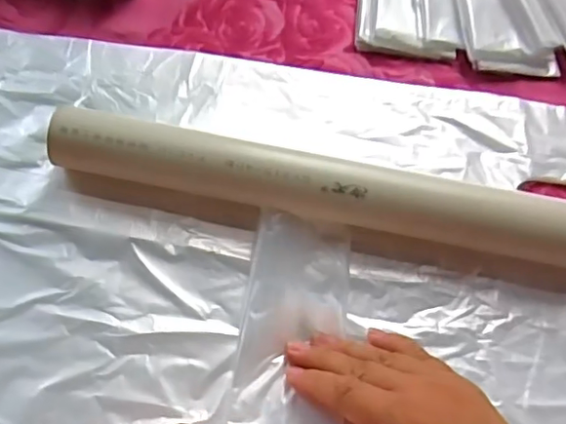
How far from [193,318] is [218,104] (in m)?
0.15

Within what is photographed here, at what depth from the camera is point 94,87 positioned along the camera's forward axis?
37.2 cm

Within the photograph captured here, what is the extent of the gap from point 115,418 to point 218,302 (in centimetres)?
8.8

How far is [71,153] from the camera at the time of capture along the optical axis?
0.32 meters

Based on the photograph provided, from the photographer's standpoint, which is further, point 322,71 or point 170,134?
point 322,71

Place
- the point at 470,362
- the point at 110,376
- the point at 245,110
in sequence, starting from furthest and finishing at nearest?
the point at 245,110
the point at 470,362
the point at 110,376

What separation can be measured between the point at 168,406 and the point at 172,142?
152mm

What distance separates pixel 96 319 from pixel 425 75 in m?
0.29

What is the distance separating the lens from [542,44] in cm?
42.7

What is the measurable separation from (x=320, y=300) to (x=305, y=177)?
7.3 centimetres

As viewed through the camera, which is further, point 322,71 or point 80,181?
point 322,71

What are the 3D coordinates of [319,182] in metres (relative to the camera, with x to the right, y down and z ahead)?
(0.020, -0.017, 0.329)

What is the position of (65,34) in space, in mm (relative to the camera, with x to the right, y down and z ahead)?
(-162, -132, 397)

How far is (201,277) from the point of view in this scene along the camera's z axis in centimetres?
33.4

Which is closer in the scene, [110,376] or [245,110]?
[110,376]

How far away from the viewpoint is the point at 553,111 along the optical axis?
1.365 feet

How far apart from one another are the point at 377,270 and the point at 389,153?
83mm

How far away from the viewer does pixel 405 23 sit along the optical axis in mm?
423

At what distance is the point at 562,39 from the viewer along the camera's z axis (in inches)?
16.94

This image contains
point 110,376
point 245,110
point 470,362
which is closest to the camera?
point 110,376

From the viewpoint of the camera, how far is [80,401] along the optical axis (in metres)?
0.29

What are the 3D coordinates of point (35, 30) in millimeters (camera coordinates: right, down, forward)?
(-185, -136, 396)

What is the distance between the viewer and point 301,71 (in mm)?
405
